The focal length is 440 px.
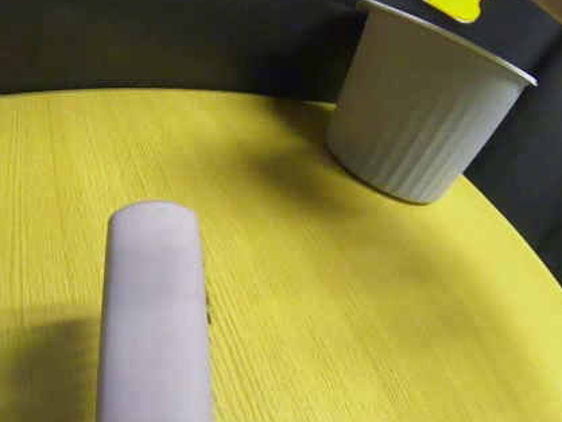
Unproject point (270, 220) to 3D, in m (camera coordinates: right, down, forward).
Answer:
(-0.011, 0.011, 0.431)

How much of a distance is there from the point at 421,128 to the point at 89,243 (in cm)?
38.9

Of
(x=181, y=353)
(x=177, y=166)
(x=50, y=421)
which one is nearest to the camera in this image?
(x=181, y=353)

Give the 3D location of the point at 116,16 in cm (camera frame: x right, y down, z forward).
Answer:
(-17.6, -29.3, 47.4)

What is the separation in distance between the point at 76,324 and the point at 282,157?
0.36 metres

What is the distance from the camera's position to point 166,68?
22.71 inches

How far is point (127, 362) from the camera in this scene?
4.49 inches

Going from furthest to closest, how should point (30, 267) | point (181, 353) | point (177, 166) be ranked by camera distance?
point (177, 166) > point (30, 267) > point (181, 353)

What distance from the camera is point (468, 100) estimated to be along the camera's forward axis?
0.43 meters

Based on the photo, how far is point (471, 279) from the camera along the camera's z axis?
19.35 inches

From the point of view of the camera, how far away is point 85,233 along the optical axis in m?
0.34

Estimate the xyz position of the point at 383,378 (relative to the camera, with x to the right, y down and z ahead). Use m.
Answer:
(0.090, 0.144, 0.320)

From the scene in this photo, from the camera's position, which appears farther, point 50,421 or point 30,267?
point 30,267

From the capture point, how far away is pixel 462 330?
408mm

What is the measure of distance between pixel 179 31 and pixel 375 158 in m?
0.31

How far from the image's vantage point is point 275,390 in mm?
273

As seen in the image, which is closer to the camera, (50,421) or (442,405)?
(50,421)

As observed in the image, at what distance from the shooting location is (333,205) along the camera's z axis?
0.50 m

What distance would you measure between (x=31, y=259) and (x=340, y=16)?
55.5 cm

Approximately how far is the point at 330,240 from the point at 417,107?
21.0 centimetres

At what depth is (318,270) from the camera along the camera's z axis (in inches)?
15.59

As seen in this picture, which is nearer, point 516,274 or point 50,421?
point 50,421

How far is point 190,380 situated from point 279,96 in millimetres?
647
